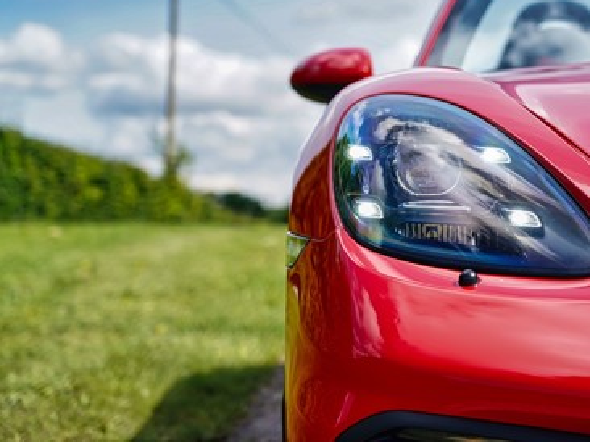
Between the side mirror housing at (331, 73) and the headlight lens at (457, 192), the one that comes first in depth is the headlight lens.
